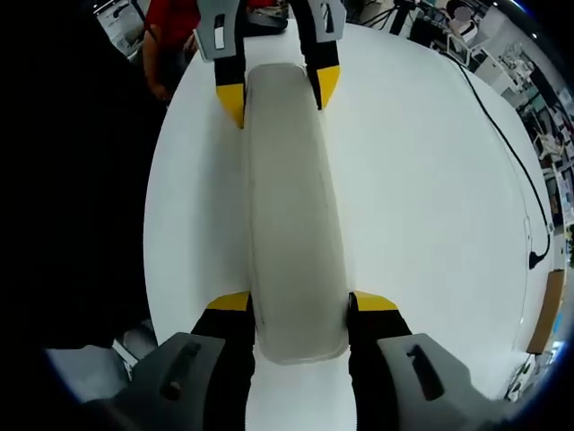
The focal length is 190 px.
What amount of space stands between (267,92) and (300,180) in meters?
0.08

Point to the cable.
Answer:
(517,155)

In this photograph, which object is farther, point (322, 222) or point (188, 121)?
point (188, 121)

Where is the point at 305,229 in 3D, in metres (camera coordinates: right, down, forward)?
(0.005, 0.010, 0.104)

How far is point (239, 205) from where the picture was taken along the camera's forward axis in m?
0.14

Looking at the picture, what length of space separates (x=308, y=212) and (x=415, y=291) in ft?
0.39

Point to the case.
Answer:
(296, 197)

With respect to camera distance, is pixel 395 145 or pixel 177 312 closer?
pixel 177 312

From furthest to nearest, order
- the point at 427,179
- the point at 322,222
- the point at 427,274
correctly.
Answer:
the point at 427,179, the point at 427,274, the point at 322,222

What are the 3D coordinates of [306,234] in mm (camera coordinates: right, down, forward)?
(5, 13, 103)

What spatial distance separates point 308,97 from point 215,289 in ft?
0.53

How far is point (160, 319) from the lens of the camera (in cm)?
11.2

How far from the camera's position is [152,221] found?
0.432 feet

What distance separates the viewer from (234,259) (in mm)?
129

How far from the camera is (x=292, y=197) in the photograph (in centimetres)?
10.8

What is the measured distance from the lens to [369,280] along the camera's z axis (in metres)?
0.13

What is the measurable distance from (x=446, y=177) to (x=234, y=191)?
20.9cm

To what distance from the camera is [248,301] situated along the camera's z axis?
9.4 centimetres

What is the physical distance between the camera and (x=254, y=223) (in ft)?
0.34
